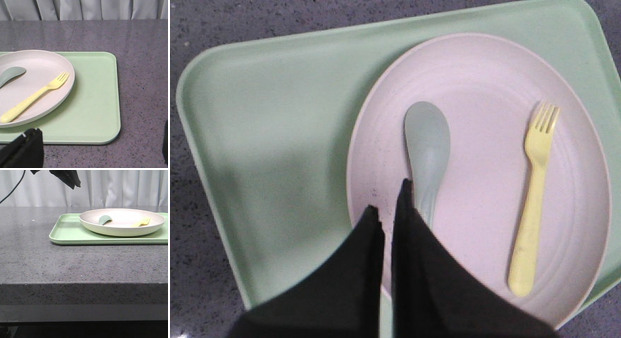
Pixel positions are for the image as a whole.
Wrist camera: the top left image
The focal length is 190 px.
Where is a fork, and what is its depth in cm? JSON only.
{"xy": [33, 98], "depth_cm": 37.3}
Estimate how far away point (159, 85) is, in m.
0.407
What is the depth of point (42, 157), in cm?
11.6
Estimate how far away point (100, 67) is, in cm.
45.7
